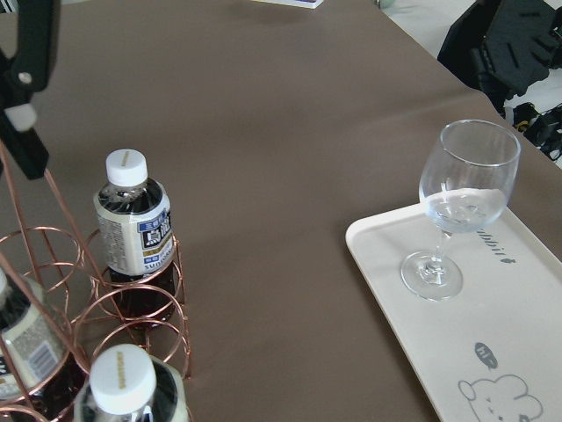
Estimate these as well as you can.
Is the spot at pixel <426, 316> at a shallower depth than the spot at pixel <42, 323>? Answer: no
